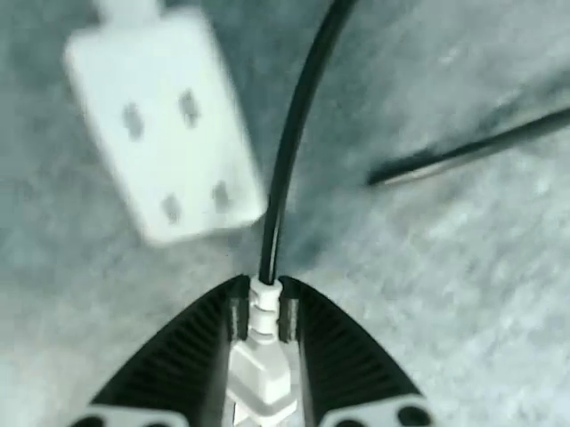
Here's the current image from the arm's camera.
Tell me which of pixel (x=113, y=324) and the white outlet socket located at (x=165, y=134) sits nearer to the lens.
The white outlet socket located at (x=165, y=134), by the look of it.

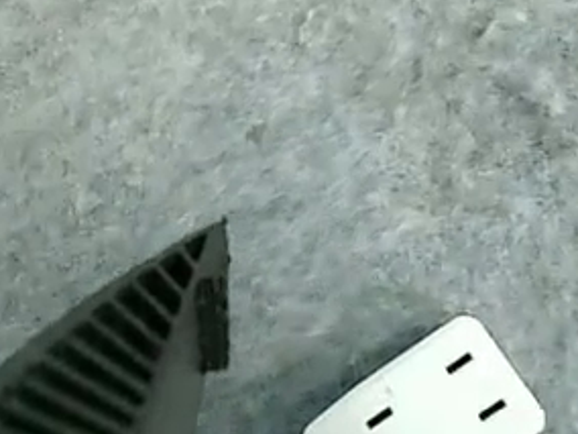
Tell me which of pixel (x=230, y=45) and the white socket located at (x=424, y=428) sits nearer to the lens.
The white socket located at (x=424, y=428), by the look of it.

